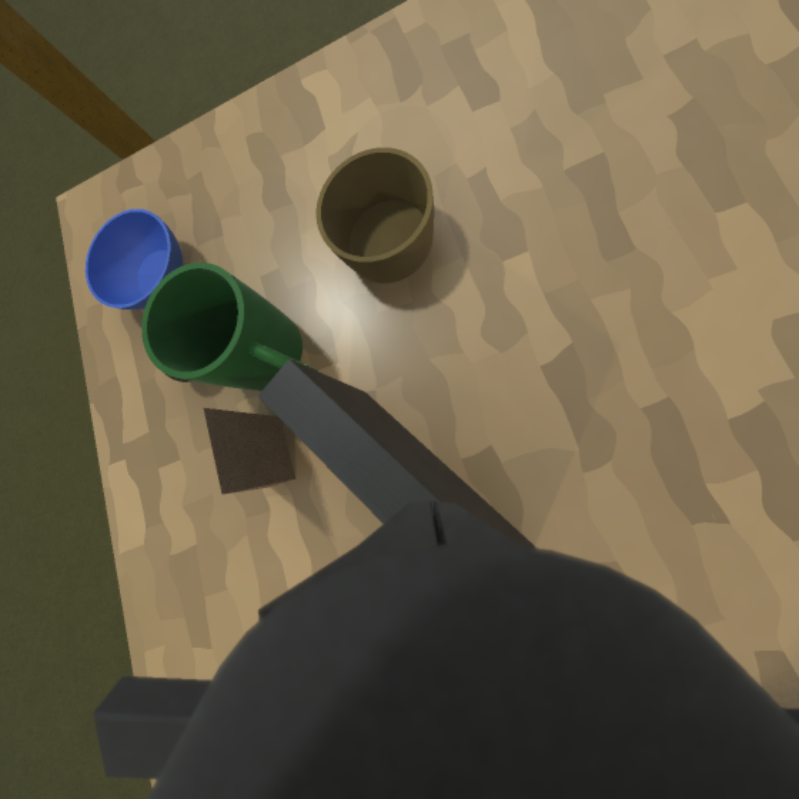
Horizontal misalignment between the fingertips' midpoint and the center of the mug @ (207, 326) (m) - 0.21 m
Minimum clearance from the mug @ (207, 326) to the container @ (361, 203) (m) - 0.07 m
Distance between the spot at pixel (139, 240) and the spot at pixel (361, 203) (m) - 0.24 m
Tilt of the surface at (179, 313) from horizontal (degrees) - 89 degrees
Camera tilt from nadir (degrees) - 14 degrees
